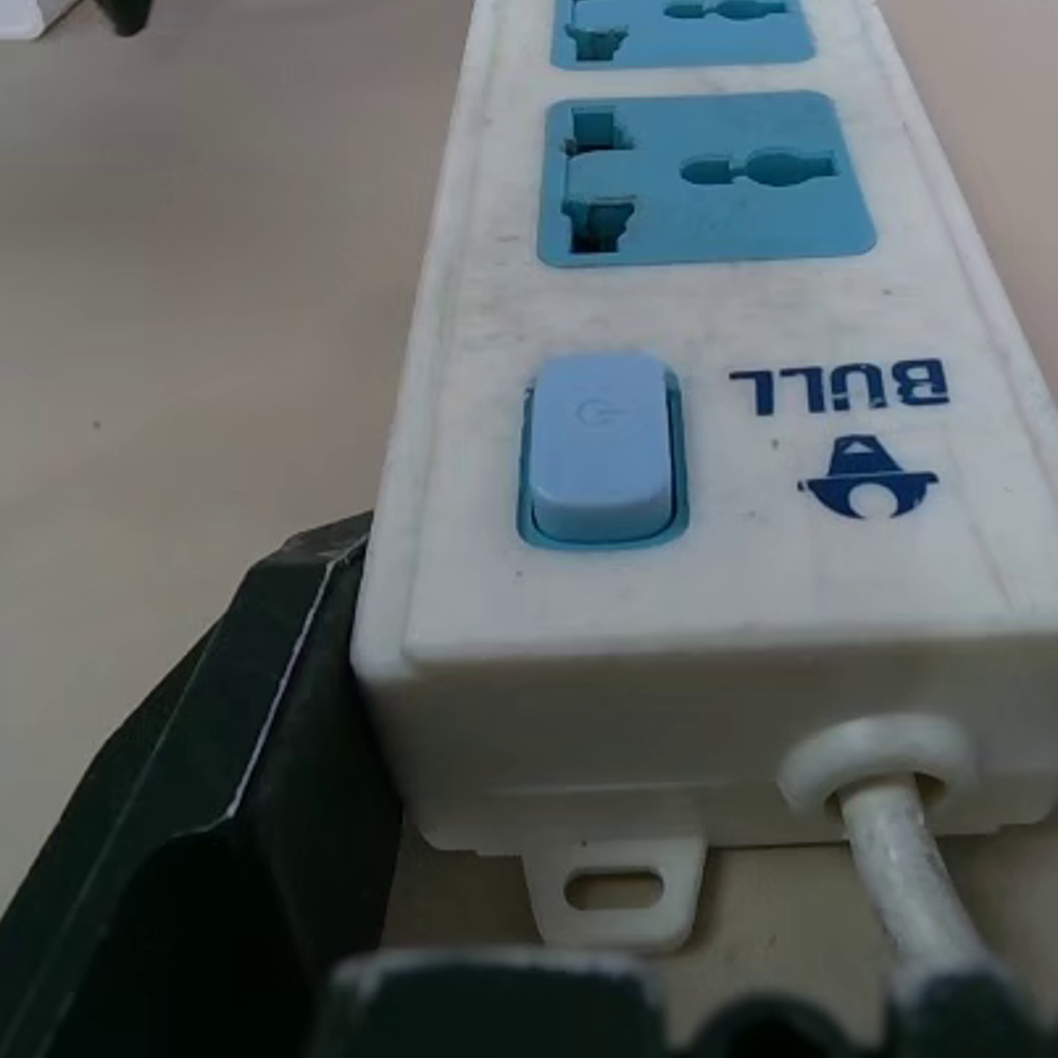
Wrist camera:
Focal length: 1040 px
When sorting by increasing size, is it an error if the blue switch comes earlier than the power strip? no
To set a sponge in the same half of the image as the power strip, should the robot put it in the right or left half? right
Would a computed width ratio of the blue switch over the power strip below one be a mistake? no
